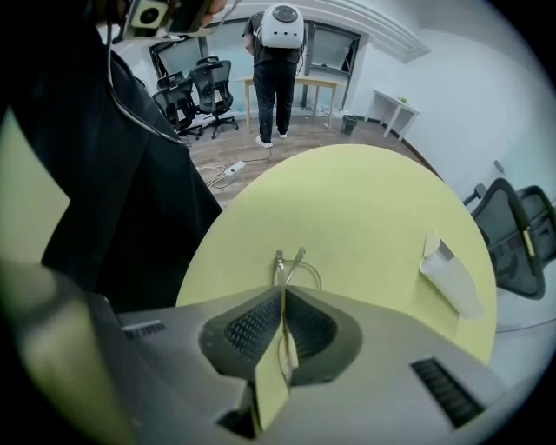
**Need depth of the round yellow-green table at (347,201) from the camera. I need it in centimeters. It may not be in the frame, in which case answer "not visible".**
19.6

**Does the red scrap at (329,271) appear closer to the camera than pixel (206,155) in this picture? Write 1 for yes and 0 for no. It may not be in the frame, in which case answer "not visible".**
not visible

